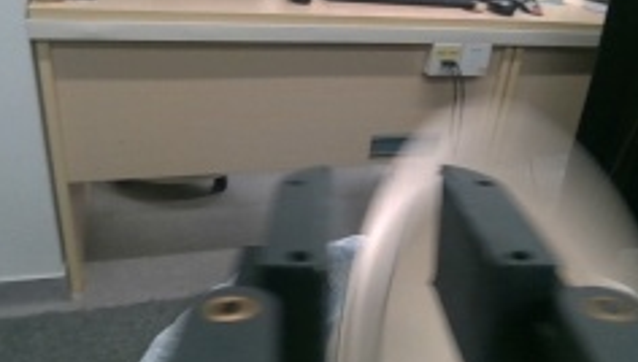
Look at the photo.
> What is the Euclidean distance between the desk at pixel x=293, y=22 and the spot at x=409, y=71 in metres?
About 0.35 m.
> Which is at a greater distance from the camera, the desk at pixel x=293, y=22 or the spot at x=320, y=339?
The desk at pixel x=293, y=22.
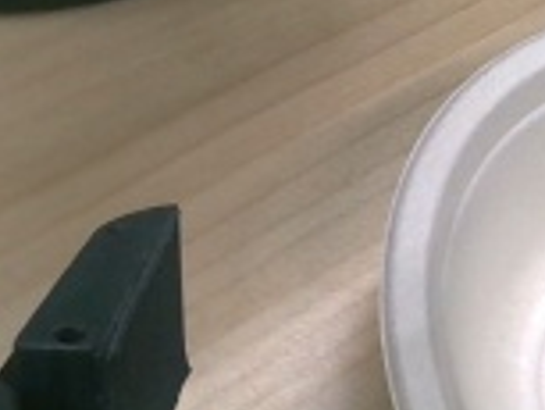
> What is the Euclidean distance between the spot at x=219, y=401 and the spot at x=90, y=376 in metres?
About 0.09 m.
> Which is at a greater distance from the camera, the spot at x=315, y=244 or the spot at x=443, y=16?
The spot at x=443, y=16.
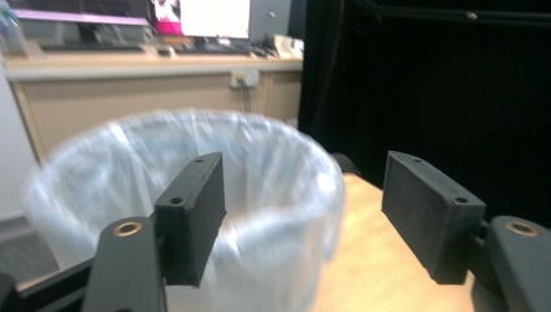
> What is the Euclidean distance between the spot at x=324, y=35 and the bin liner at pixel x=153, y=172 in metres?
About 1.42 m.
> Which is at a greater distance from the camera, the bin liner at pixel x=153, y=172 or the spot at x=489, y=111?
The spot at x=489, y=111.
